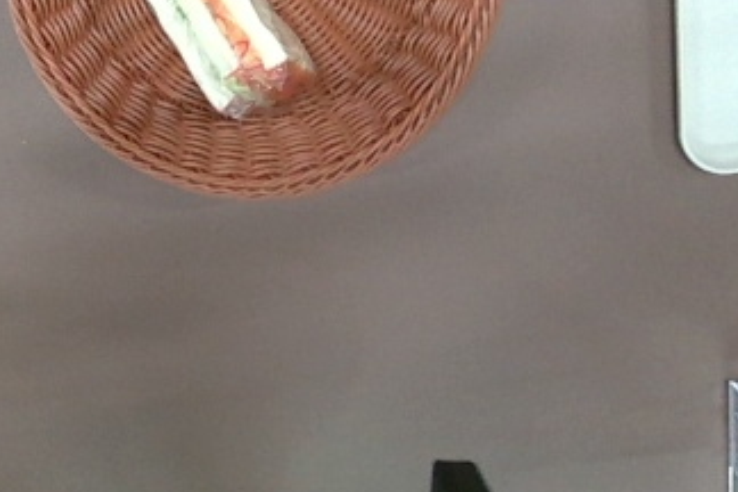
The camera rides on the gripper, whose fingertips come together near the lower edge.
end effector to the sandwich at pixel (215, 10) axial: 0.331 m
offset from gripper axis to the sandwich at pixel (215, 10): left: 0.001 m and up: 0.096 m
